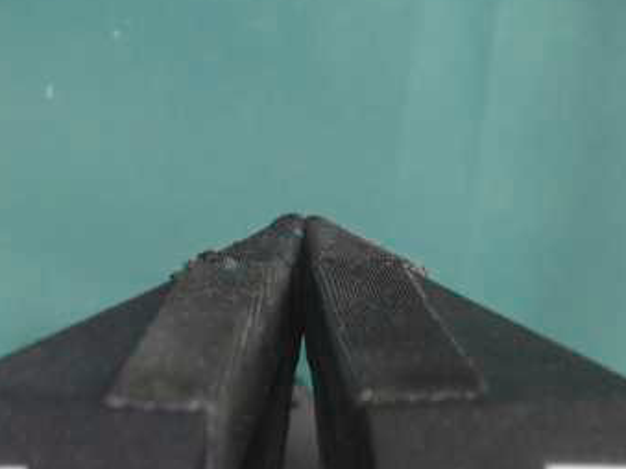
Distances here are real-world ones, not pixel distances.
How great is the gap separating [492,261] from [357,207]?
5.6 cm

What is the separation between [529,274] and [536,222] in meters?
0.020

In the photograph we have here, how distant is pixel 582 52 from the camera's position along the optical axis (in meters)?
0.438

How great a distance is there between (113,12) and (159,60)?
0.024 meters

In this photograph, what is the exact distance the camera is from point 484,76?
0.437 meters

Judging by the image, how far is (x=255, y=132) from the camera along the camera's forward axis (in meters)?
0.433

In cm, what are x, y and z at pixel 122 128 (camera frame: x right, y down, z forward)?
(-7.0, -3.9, 42.9)

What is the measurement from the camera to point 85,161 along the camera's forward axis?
43.0cm

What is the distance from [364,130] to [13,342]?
154 mm

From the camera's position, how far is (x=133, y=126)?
1.407 feet

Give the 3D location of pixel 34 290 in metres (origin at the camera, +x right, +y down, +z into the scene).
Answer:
(-0.104, 0.021, 0.438)

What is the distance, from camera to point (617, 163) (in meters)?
0.449

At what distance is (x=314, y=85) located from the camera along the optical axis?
432mm

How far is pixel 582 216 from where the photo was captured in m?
0.452

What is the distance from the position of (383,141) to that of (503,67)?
0.171ft

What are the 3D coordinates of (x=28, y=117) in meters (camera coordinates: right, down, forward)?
(-0.103, -0.043, 0.425)

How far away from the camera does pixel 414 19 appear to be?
430mm

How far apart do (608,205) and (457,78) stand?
7.7 cm
